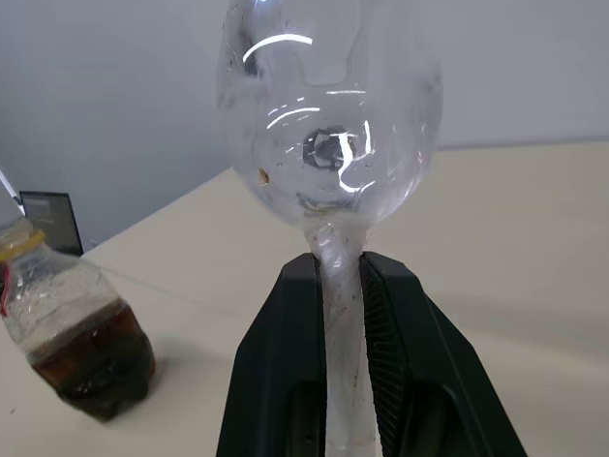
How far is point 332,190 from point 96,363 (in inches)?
9.28

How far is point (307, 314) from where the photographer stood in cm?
6.8

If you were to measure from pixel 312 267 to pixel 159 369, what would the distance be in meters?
0.272

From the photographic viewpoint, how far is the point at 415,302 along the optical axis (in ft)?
0.235

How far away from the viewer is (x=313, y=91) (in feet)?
0.373

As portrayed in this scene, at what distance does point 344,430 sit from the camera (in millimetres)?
96

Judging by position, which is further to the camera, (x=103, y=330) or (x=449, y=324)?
(x=103, y=330)

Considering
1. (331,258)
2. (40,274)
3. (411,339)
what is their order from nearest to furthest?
(411,339)
(331,258)
(40,274)

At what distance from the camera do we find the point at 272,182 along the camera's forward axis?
114 millimetres

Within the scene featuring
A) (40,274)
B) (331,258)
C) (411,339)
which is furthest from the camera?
(40,274)

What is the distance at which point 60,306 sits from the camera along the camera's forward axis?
0.249m

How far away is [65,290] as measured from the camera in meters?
0.253

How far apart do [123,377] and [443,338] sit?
0.889ft

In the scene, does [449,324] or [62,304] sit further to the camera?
[62,304]

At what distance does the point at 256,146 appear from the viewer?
0.115 meters

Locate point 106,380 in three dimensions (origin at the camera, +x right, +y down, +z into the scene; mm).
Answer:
(-138, 106, 265)

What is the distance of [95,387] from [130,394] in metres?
0.025

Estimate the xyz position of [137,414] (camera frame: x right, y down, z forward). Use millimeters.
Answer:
(-118, 131, 268)

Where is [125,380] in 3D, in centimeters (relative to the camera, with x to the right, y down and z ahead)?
(-12.9, 10.9, 27.3)

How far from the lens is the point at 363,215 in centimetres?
11.1

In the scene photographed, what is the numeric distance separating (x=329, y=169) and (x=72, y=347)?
23.2 centimetres

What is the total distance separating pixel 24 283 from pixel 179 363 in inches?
4.88

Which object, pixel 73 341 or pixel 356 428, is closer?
pixel 356 428
